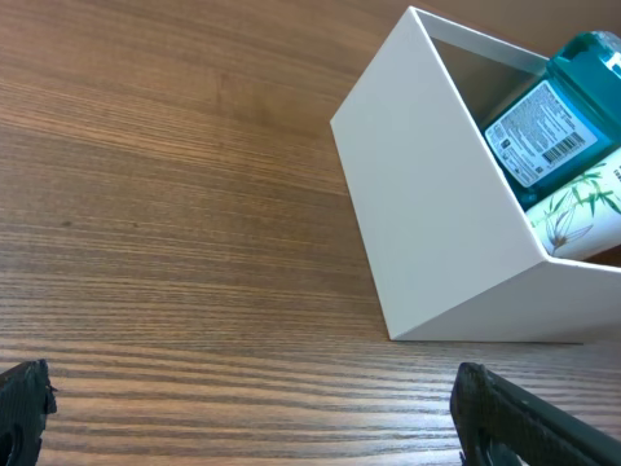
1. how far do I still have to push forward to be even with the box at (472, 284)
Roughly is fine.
10 centimeters along the approach axis.
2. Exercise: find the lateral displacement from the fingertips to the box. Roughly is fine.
10 centimeters to the right, approximately.
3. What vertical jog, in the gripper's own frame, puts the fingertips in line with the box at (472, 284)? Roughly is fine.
Shift 4 centimeters down.
